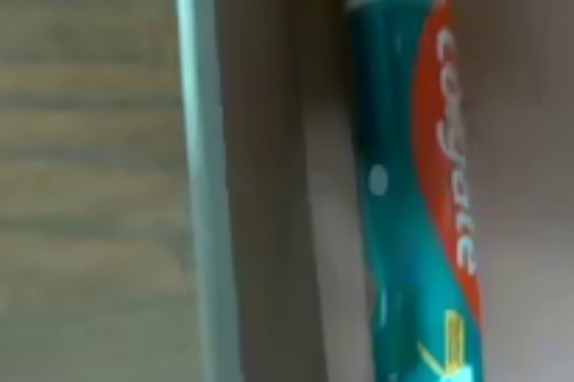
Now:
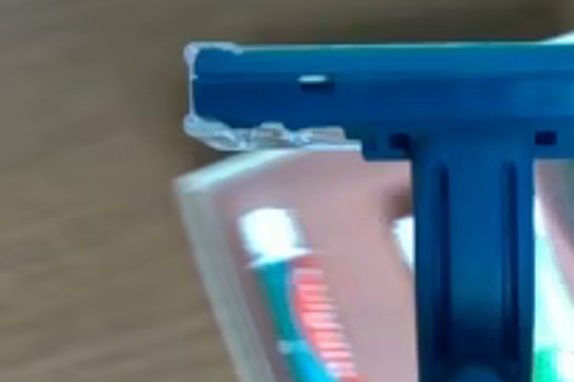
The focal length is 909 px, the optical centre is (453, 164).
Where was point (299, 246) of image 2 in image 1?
out of view
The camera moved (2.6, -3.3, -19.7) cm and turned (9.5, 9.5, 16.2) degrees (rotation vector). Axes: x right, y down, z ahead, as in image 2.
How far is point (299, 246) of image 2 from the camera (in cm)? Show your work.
Match in image 1: out of view, so can't triangulate
Depth ≈ 38.4 cm
